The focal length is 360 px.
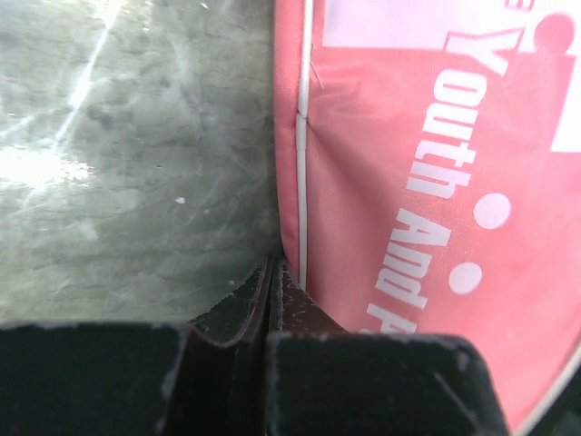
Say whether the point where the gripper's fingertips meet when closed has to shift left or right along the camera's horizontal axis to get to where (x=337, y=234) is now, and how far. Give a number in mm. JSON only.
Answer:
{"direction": "right", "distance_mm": 24}

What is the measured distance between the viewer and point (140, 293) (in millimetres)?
145

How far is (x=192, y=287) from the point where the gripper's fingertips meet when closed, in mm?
38

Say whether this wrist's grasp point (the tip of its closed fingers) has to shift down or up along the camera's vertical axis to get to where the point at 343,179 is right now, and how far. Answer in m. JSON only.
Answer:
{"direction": "up", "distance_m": 0.032}

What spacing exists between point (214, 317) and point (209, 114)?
0.079 metres

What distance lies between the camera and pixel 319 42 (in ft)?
0.383

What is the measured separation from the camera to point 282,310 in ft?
0.288

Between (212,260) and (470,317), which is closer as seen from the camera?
(470,317)

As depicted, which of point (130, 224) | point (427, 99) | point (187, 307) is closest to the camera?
point (427, 99)

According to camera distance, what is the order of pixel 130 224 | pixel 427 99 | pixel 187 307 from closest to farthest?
pixel 427 99 < pixel 130 224 < pixel 187 307

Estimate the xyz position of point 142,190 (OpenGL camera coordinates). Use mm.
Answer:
(-54, 11, -131)

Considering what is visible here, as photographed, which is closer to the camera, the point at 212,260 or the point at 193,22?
the point at 193,22

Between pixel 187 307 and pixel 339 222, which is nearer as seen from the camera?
pixel 339 222

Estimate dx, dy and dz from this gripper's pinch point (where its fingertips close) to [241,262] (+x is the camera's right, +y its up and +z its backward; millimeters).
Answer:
(-15, -1, -8)

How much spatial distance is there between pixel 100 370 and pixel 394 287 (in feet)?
0.367

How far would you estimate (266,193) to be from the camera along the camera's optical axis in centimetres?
15.0

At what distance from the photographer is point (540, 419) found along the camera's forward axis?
0.150 m

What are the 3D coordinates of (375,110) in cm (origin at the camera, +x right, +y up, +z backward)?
(2.8, 3.6, -11.7)

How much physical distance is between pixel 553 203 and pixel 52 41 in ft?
0.550

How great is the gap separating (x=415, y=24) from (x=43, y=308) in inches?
6.44

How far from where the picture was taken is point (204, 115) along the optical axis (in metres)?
0.130

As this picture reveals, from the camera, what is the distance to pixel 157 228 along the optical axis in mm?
138

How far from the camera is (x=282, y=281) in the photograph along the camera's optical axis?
111mm

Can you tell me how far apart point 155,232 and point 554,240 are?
14.4 cm

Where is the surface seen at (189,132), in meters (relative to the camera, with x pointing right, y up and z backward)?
(-0.037, 0.032, -0.130)

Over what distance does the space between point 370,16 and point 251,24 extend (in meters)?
0.042

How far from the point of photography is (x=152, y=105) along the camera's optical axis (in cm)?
12.3
